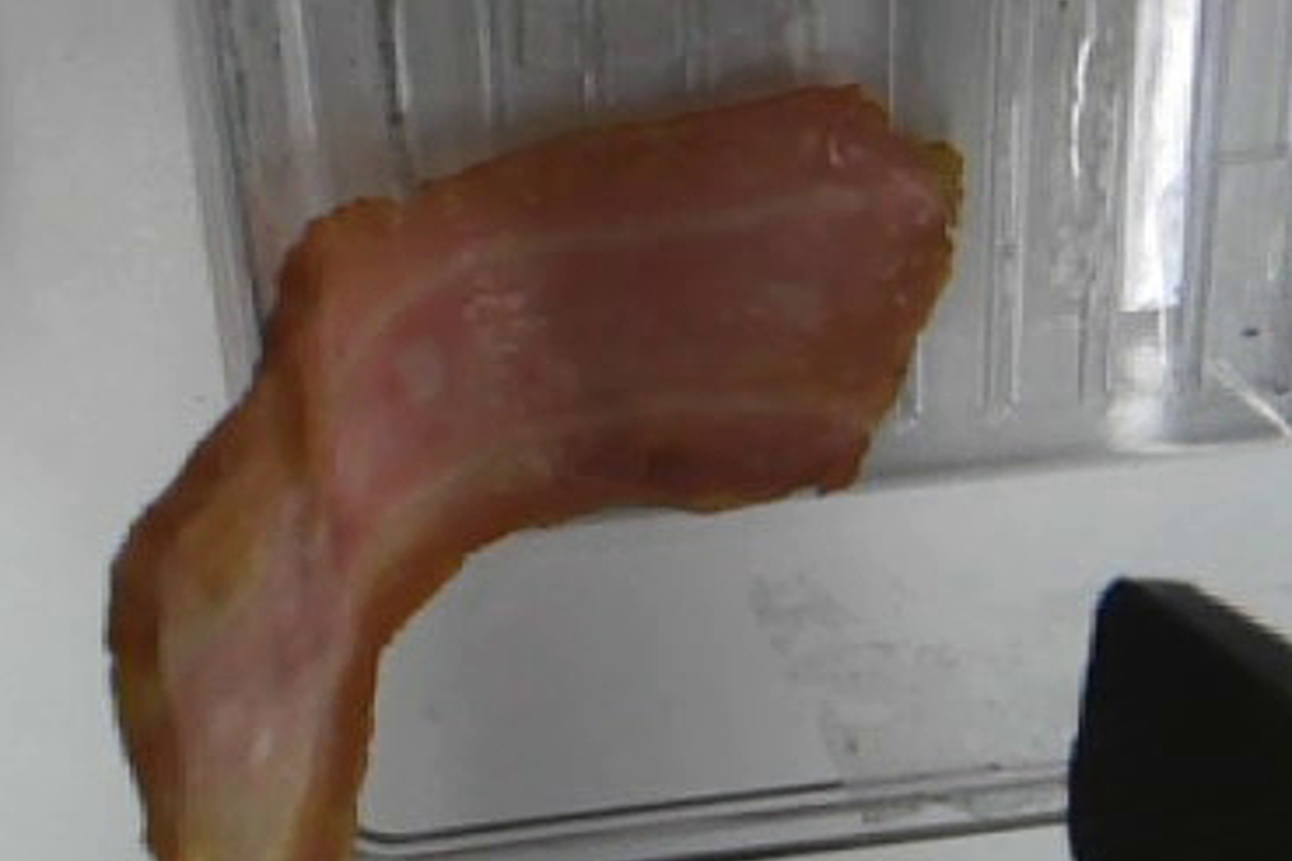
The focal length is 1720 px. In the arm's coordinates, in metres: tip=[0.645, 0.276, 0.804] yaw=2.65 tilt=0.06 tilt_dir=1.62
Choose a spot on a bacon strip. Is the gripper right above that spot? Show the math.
Bacon strip: pixel (505, 407)
Where the gripper would land: (400, 338)
Error right in the image ≈ 0.012 m
Error up in the image ≈ -0.012 m
Image right, in the arm's axes = (cos(yaw), sin(yaw)) = (cos(2.65), sin(2.65)) = (-0.882, 0.472)
Image up, in the arm's axes = (-sin(yaw), cos(yaw)) = (-0.472, -0.882)
Move = error right × image right + error up × image up = 0.012 × (-0.882, 0.472) + (-0.012) × (-0.472, -0.882) = (-0.005, 0.016) m
Goal = tip + move = (0.645, 0.276) + (-0.005, 0.016) = (0.640, 0.292) m
Length of the move = √((-0.005)² + 0.016²) = 0.017 m
Lined up (within 0.02 m)? 0.017 < 0.02, so yes
